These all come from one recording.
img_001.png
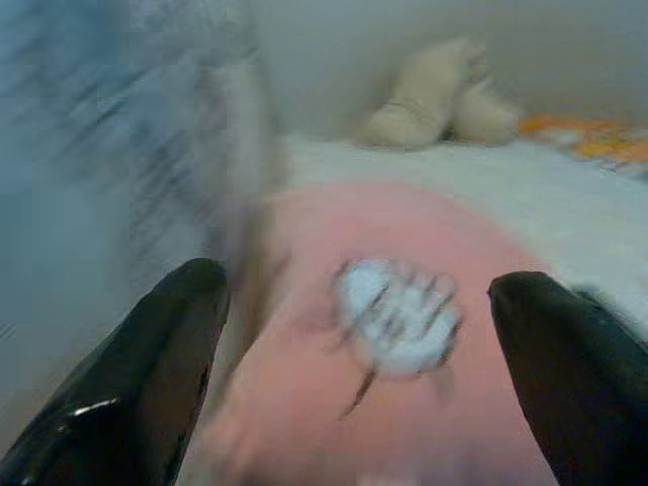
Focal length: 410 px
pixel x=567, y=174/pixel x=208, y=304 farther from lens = pixel x=567, y=174
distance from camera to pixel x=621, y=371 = 6.2 cm
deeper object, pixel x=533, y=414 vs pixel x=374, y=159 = pixel x=374, y=159
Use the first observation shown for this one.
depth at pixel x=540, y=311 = 8.2 cm
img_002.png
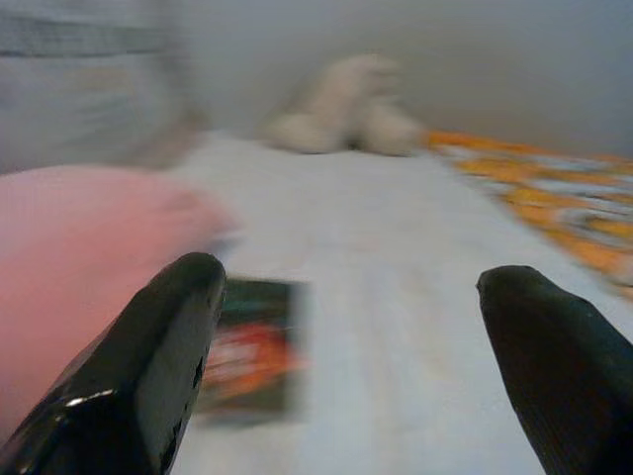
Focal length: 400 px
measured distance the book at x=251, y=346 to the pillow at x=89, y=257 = 16.2 cm
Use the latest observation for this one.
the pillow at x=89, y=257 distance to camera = 32.0 cm
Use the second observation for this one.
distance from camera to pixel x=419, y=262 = 61.1 cm
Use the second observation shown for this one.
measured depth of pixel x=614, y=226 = 78.4 cm
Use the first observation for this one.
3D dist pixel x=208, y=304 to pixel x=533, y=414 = 7.2 cm
